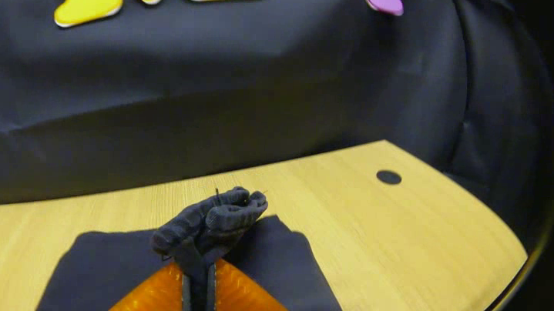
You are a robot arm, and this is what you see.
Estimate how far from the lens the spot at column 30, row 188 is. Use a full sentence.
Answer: Judging by eye, the spot at column 30, row 188 is 28.8 centimeters from the camera.
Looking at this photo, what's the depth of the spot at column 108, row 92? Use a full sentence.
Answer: Relative to the camera, the spot at column 108, row 92 sits at a depth of 29.0 centimeters.
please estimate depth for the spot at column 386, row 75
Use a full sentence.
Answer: From the lens, the spot at column 386, row 75 is about 51.3 centimeters away.
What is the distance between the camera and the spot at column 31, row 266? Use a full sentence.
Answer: The spot at column 31, row 266 has a depth from the camera of 17.9 centimeters.
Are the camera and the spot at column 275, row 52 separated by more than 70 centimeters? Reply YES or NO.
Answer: NO.
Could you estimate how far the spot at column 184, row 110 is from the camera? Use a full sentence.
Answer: The estimated depth of the spot at column 184, row 110 from the camera is 36.0 centimeters.
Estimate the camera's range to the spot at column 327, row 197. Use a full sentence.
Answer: The z-distance from the camera to the spot at column 327, row 197 is 39.9 centimeters.
